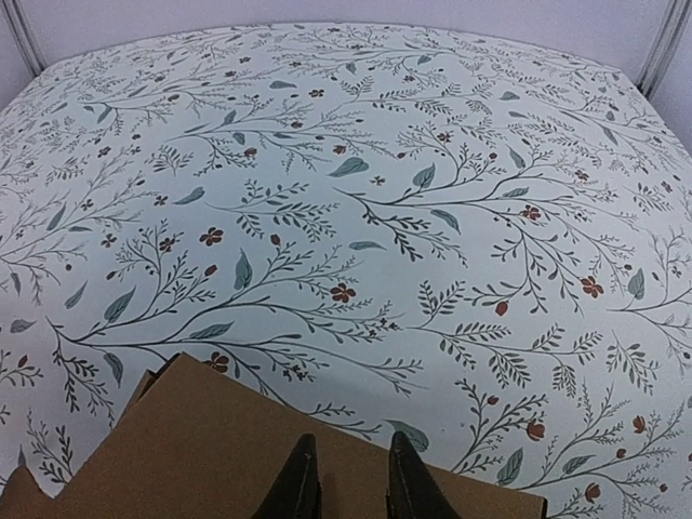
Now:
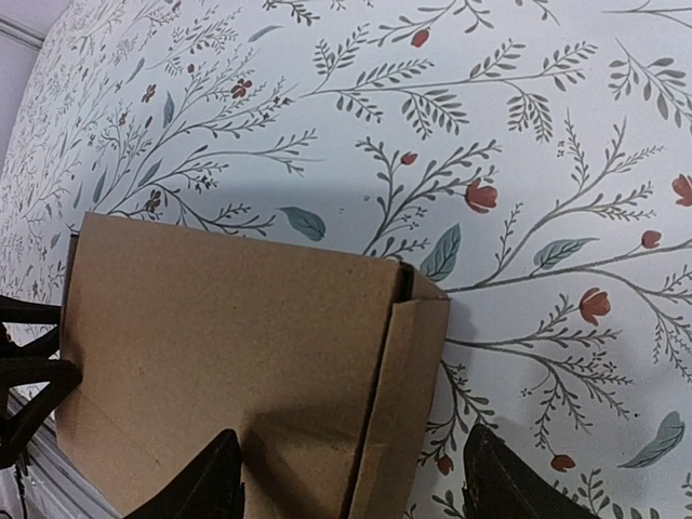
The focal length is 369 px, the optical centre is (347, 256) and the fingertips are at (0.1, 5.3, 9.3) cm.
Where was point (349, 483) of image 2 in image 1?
out of view
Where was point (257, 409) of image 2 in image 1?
out of view
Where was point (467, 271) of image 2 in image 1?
[526, 477]
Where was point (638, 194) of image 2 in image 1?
[616, 428]
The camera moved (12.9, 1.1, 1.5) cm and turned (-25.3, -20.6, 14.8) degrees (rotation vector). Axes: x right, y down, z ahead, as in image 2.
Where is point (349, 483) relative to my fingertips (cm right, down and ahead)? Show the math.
Same point in image 1: out of view, so can't triangulate
Estimated depth ≈ 8.0 cm
Right of the camera ≈ 0.1 cm
Down from the camera ≈ 5.6 cm
Offset = (right, down, depth) - fingertips = (0.1, 5.6, 8.0) - (0.1, 5.3, 9.3) = (0.0, 0.3, -1.3) cm
Is that point where the fingertips would close? yes
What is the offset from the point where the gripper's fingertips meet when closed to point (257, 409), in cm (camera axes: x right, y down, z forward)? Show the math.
Same point in image 1: out of view, so can't triangulate
Estimated depth ≈ 9.5 cm
Right of the camera ≈ -2.5 cm
Down from the camera ≈ 4.3 cm
Offset = (right, down, depth) - fingertips = (-2.5, 4.3, 9.5) - (0.1, 5.3, 9.3) = (-2.6, -1.0, 0.2) cm
Is that point where the fingertips would close? maybe
